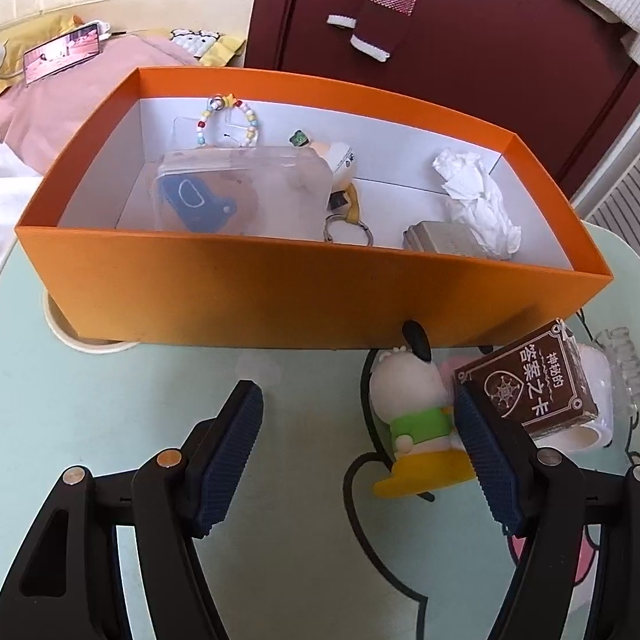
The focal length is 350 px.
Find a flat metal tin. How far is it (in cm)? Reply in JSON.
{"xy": [444, 241], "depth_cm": 18.0}
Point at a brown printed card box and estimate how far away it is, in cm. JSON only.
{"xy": [529, 384], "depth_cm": 12.7}
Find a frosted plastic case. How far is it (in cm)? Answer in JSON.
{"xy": [243, 195], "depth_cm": 11.3}
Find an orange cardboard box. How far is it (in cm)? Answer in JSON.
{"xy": [301, 292], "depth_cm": 10.8}
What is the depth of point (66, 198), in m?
0.094
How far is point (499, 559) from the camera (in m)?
0.112
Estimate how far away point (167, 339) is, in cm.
12.5
